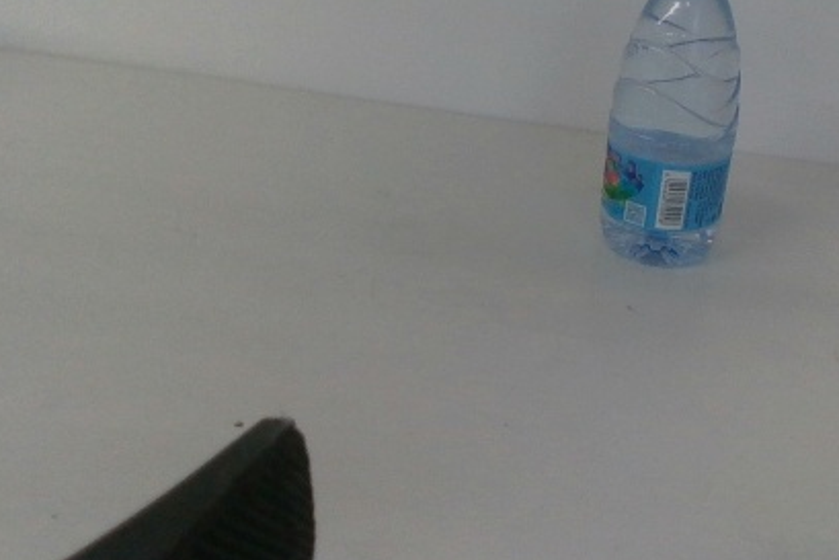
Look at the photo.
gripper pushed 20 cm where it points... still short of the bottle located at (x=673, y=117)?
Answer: yes
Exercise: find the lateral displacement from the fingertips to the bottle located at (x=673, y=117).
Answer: 5.6 cm to the right
